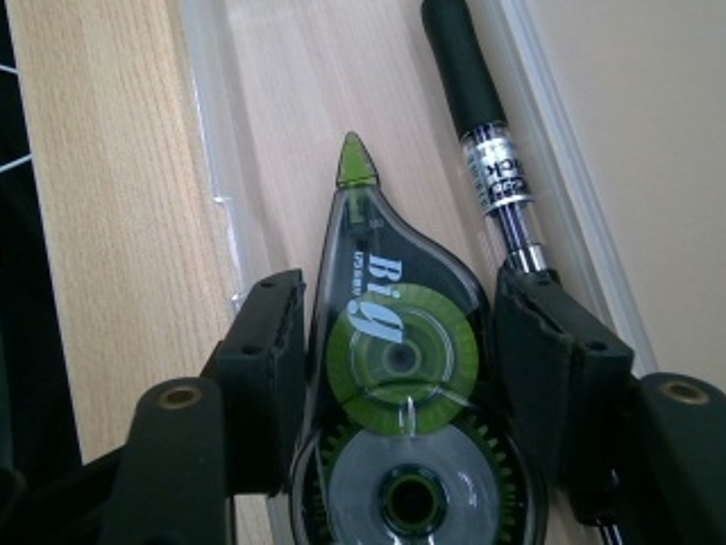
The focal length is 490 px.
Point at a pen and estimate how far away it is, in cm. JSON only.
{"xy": [486, 141], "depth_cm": 11.2}
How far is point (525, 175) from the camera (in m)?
0.11
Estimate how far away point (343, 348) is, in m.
0.09
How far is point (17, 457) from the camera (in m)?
0.18
